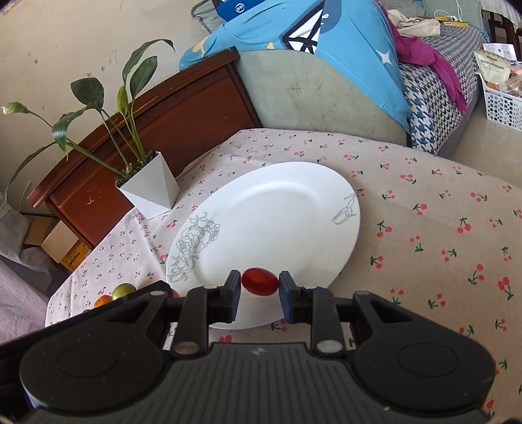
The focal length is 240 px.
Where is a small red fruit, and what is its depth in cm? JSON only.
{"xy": [260, 281], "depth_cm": 13.5}
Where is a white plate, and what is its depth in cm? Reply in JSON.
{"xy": [292, 217], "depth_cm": 23.9}
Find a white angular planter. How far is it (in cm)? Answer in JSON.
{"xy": [153, 190], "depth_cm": 35.7}
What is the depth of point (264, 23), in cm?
30.3
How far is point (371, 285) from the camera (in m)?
0.161
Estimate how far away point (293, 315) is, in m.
0.094
